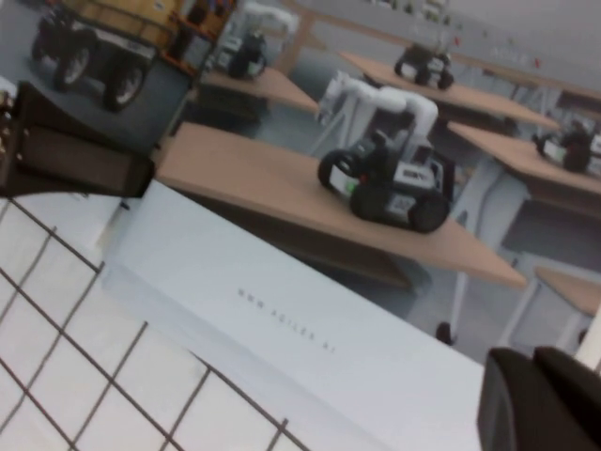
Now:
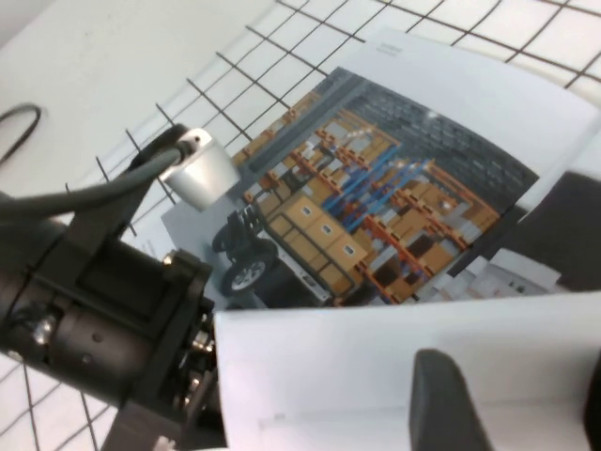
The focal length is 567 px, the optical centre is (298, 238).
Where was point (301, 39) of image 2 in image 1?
out of view
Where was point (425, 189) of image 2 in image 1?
out of view
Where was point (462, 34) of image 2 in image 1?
out of view
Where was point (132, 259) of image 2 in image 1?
moved
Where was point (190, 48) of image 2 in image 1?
out of view
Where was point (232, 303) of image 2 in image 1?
[70, 92]
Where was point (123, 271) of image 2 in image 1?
moved
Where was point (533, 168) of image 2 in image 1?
out of view
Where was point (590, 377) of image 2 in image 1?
out of view
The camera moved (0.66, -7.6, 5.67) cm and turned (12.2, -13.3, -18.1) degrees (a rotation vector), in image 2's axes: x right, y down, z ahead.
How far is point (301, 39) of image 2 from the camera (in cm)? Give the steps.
Same point in image 1: out of view, so can't triangulate
Depth by eye ≈ 50.7 cm
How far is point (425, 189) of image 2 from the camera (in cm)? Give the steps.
Same point in image 1: out of view, so can't triangulate
Depth by eye ≈ 31.8 cm
